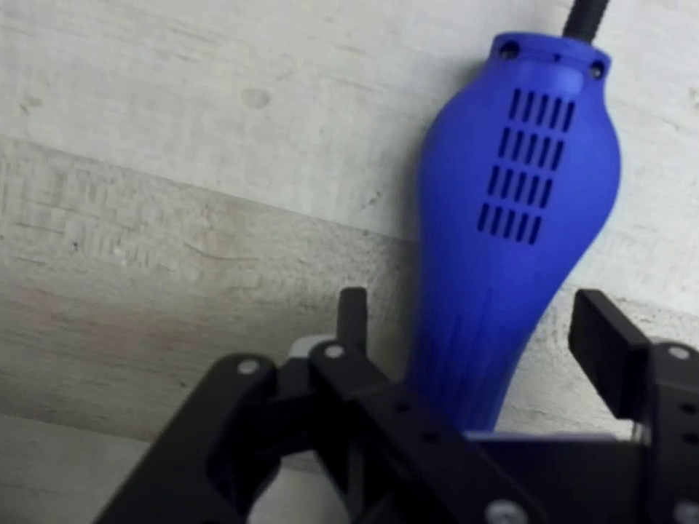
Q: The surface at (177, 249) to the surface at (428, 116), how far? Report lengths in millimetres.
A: 91
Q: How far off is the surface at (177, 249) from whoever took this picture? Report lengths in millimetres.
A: 176
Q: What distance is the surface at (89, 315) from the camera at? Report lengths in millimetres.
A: 181
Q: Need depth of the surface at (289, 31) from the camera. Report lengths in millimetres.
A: 161
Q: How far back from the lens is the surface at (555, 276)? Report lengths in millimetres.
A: 145
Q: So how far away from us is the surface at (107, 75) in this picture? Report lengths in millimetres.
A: 163
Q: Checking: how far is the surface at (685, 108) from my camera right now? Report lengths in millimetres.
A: 170
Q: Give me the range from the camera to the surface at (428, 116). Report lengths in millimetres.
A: 168
